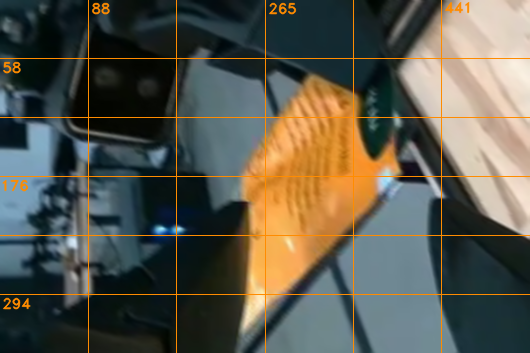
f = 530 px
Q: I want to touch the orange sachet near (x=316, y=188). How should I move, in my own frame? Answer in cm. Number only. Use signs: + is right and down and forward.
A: [-0.5, -0.2, 1.3]
